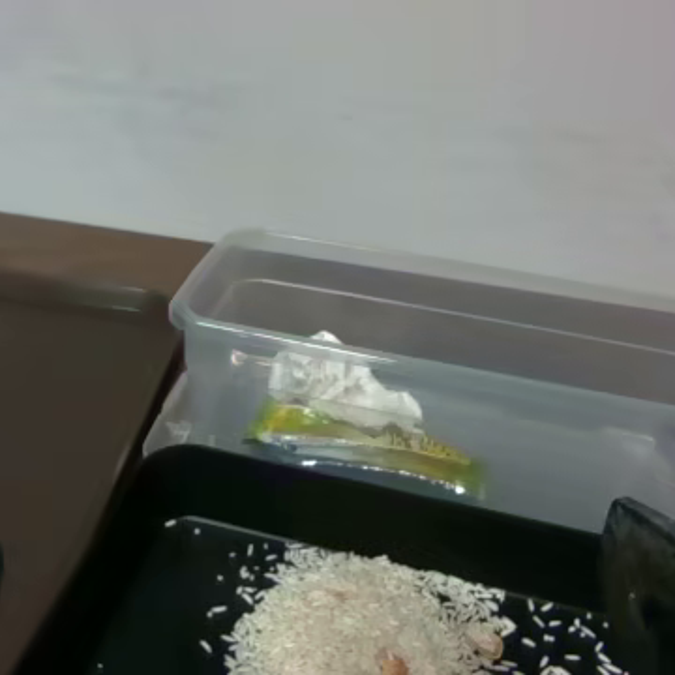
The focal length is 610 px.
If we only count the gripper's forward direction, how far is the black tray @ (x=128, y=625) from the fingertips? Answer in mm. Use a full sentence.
Along where the gripper points, the separation between its tips and the black tray @ (x=128, y=625) is 111 millimetres.

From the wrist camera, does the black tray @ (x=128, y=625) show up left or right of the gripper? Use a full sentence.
Horizontally, the black tray @ (x=128, y=625) is offset from the gripper to the left.

